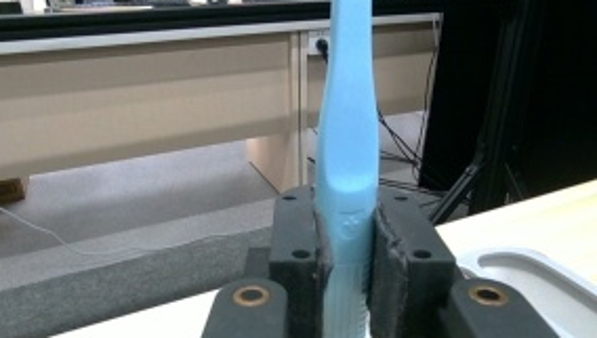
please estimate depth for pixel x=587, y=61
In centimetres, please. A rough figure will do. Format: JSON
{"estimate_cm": 110}
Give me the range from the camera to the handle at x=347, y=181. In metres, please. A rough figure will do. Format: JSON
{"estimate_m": 0.09}
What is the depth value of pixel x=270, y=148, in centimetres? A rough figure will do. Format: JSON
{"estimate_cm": 188}
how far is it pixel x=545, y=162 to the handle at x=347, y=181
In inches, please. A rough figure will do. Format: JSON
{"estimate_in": 53}
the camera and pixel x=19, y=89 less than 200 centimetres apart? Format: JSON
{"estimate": true}
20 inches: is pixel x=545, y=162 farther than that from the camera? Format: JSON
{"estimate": true}
